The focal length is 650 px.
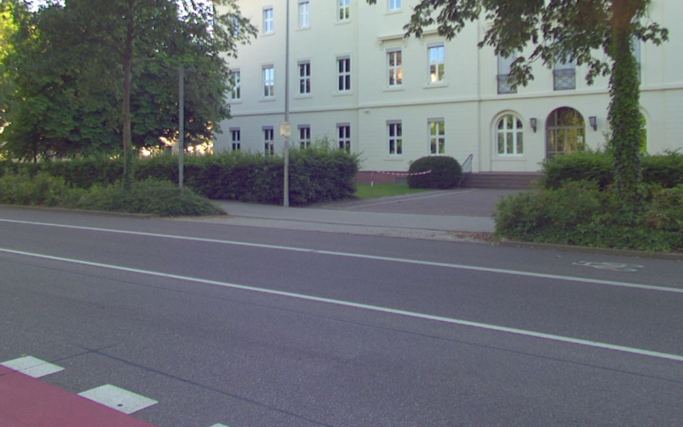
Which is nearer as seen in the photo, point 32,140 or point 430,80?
point 32,140

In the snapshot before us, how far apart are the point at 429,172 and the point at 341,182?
7830mm

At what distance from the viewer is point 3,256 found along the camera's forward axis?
9.66 meters

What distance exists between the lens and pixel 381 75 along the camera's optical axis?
3807 centimetres

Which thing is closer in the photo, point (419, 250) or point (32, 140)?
point (419, 250)

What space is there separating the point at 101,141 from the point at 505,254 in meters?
25.3

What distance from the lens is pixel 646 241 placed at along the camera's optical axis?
1170cm

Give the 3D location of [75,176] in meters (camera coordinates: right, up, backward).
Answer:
(-12.21, 1.57, -28.89)

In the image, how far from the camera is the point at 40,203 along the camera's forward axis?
21.5 metres

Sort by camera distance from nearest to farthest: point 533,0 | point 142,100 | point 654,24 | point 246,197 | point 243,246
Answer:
point 243,246
point 533,0
point 654,24
point 246,197
point 142,100

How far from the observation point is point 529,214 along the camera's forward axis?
12854mm

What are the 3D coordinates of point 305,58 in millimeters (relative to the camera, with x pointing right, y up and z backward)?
(-2346, 9713, -41557)

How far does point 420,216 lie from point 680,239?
924 cm

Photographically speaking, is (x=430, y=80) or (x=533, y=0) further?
(x=430, y=80)

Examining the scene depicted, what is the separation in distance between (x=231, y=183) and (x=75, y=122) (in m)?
12.6

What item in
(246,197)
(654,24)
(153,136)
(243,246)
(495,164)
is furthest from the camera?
(153,136)

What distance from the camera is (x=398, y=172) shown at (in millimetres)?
37915

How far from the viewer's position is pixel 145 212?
18.2 metres

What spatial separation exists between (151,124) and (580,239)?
2457 cm

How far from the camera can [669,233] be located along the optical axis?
38.5 ft

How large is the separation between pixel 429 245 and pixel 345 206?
11461 mm

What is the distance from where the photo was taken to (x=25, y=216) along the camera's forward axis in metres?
18.6

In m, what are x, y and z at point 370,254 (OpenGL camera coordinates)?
(0.44, -0.64, -10.90)
